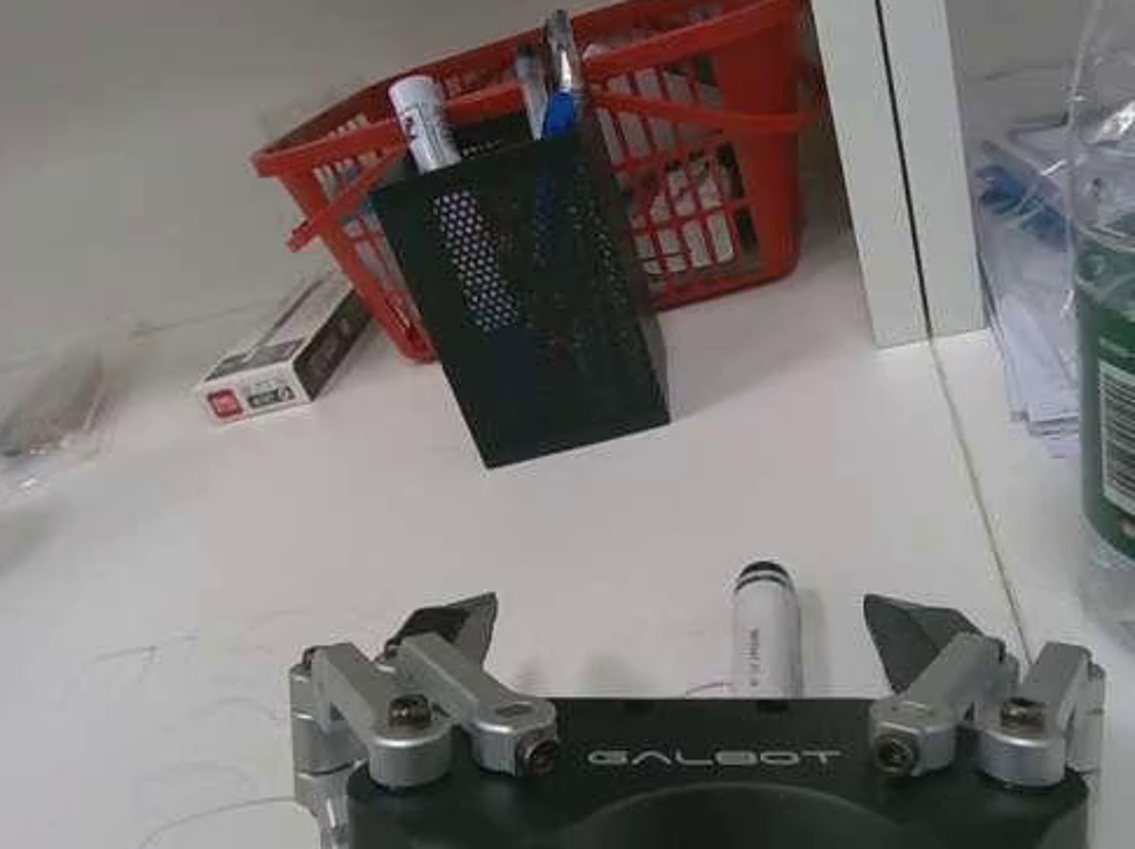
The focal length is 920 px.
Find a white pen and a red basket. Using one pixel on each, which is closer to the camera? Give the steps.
White pen: at (759, 625), depth ≈ 21.3 cm
Red basket: at (672, 122), depth ≈ 36.1 cm
Depths: 21.3 < 36.1
Closer: white pen
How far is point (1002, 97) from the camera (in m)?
0.489
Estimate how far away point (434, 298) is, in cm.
30.8
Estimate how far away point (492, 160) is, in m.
0.284
